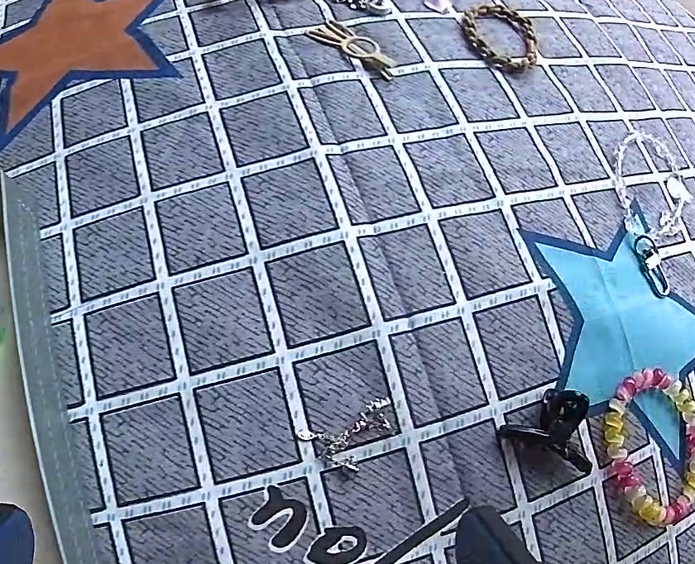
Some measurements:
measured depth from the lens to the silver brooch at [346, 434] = 186 millimeters.
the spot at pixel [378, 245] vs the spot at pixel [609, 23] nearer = The spot at pixel [378, 245].
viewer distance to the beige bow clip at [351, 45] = 259 millimeters.
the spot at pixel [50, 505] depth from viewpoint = 132 millimeters.
